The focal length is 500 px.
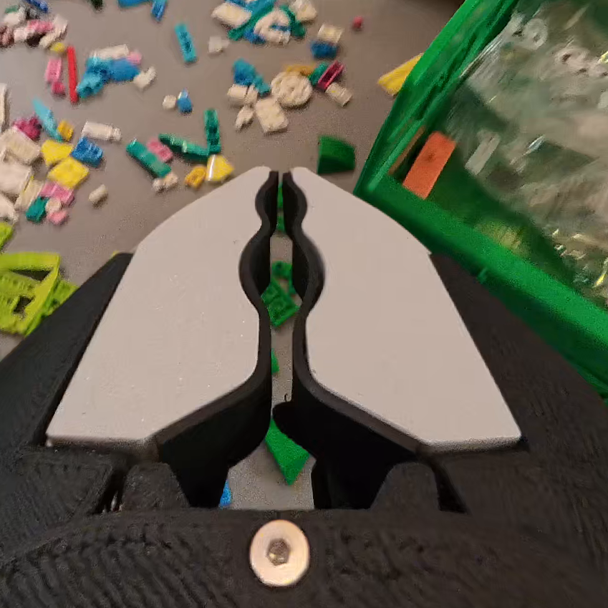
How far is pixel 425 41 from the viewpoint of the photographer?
1.200 feet

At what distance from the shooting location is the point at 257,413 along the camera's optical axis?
0.258 ft

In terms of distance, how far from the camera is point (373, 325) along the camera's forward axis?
8.3cm

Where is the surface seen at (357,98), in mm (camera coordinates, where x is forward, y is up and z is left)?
(332, 146, -37)

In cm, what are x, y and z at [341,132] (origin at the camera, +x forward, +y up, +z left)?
(31.9, 11.6, -2.4)

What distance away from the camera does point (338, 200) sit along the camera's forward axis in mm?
109

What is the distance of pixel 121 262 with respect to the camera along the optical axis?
0.304 feet

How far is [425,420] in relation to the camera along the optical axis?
71 millimetres

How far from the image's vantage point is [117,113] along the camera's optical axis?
0.959 ft

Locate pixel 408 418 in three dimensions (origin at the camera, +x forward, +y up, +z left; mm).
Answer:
(72, -14, -14)

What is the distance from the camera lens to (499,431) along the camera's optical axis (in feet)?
0.23

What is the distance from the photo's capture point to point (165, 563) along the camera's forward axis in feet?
0.18
